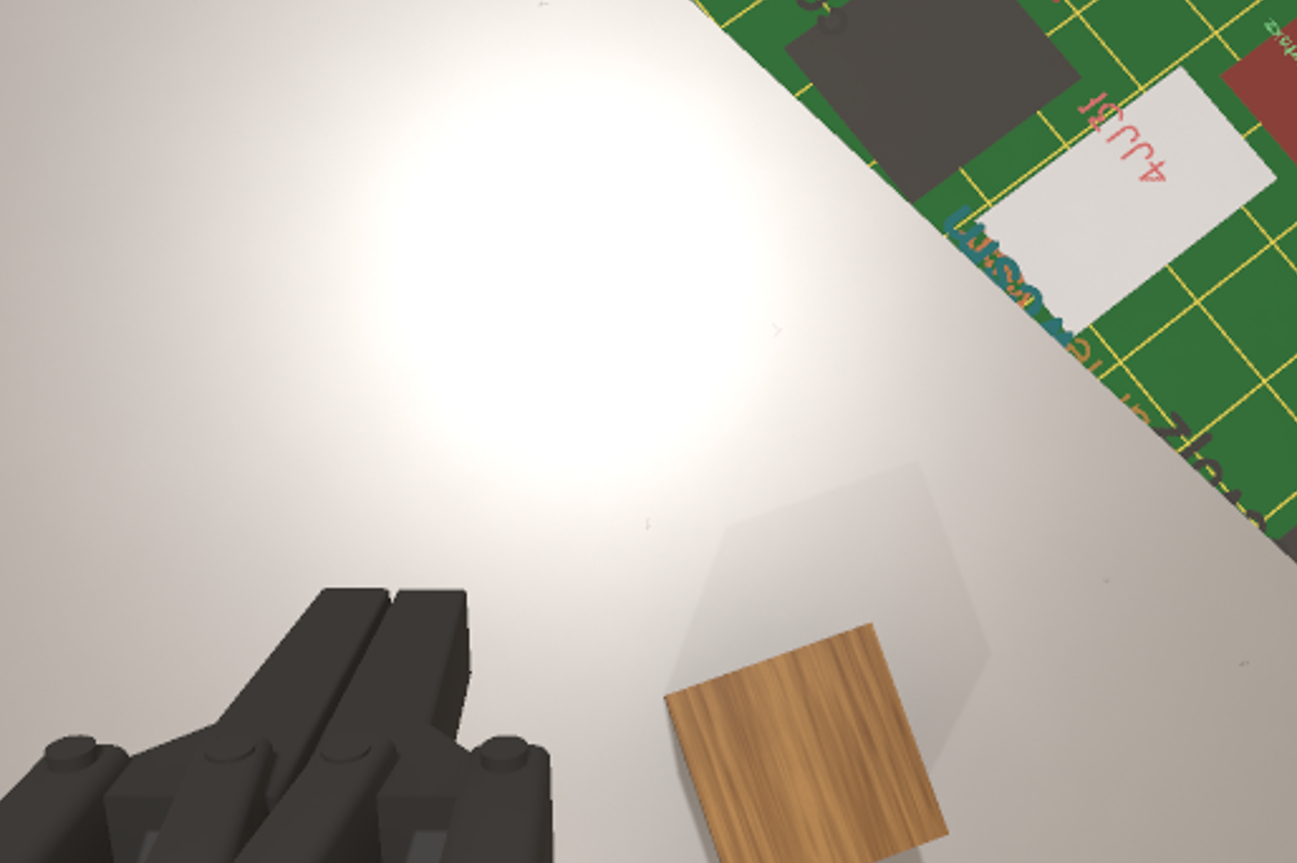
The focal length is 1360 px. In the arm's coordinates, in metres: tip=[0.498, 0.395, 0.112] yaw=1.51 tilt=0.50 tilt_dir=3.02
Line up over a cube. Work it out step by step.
Cube: pixel (806, 765)
Spot straight below the gripper: (521, 665)
Gap right in the picture ≈ 0.065 m
Gap up in the picture ≈ -0.022 m
Picture right, in the arm's axes = (cos(yaw), sin(yaw)) = (cos(1.51), sin(1.51)) = (0.061, 0.998)
Picture up, in the arm's axes = (-sin(yaw), cos(yaw)) = (-0.998, 0.061)
Move = gap right × picture right + gap up × picture up = 0.065 × (0.061, 0.998) + (-0.022) × (-0.998, 0.061) = (0.026, 0.064) m
Goal = tip + move = (0.498, 0.395) + (0.026, 0.064) = (0.524, 0.459) m
Distance to move = √(0.026² + 0.064²) = 0.069 m
Lined up before moving (within 0.02 m)? 0.069 ≥ 0.02, so no
